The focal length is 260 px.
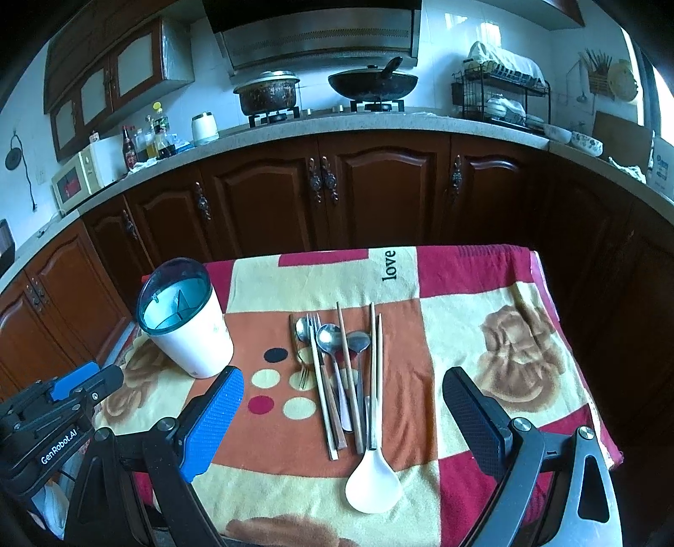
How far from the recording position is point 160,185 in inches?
27.75

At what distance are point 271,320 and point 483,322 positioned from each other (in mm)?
343

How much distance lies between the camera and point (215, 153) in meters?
0.645

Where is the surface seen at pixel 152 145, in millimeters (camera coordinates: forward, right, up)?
(805, -858, 707)

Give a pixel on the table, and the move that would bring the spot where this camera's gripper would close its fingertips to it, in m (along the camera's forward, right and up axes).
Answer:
[485,294], offset (0.271, 0.251, 0.044)

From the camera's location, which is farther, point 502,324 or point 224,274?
point 224,274

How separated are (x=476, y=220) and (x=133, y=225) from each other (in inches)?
52.40

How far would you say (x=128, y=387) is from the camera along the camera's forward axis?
321 millimetres

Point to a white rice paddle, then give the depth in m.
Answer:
(373, 479), 0.214 m

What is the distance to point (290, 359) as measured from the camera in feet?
1.168

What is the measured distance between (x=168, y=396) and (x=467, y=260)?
1.791ft

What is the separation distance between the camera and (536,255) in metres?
0.416

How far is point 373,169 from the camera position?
2.320ft

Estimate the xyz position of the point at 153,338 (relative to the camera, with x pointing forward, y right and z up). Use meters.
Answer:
(0.262, -0.233, -0.049)

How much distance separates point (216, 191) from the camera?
74.5cm

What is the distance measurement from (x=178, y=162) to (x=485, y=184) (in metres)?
1.016

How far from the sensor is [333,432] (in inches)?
10.37

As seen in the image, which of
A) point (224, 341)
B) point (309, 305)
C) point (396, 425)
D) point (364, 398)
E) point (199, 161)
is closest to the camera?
point (396, 425)

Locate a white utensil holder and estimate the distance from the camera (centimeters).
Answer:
[185, 320], 26.7 centimeters

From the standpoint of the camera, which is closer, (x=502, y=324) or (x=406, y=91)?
(x=502, y=324)
